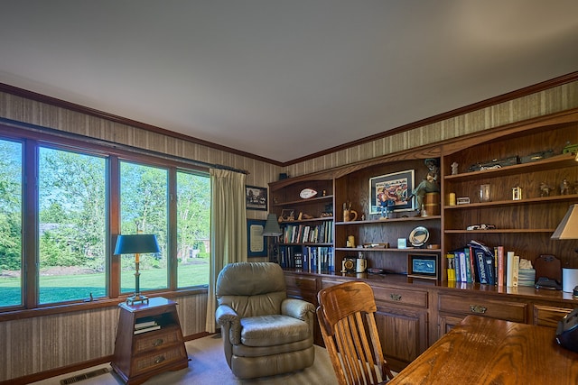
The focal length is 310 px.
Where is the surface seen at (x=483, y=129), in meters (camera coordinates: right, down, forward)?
(1.79, -0.58, 2.82)

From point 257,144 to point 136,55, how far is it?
208 centimetres

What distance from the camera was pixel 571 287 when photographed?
214 centimetres

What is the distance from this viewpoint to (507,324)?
163cm

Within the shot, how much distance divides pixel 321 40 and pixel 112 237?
2.72 m

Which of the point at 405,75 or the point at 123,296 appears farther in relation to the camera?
the point at 123,296

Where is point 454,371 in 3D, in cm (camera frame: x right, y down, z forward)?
(59, 64, 109)

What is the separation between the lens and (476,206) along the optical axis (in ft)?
8.77

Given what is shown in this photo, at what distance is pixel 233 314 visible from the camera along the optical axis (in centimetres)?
268

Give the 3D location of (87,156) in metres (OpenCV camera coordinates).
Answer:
(-2.03, -0.36, 3.07)

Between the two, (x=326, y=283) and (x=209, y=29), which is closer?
(x=209, y=29)

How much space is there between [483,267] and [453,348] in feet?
5.32

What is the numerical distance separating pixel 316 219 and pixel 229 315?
175 centimetres

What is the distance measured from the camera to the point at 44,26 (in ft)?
5.94

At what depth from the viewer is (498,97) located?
106 inches

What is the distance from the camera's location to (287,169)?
4.88 m

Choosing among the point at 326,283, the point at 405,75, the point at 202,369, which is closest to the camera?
the point at 405,75

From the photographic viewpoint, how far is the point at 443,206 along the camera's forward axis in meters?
2.80

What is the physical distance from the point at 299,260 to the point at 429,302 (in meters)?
1.98

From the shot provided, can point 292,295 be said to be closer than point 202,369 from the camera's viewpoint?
No

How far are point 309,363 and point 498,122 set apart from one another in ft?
9.05

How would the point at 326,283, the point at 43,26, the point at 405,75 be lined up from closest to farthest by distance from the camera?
the point at 43,26 → the point at 405,75 → the point at 326,283

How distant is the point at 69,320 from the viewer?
278 cm
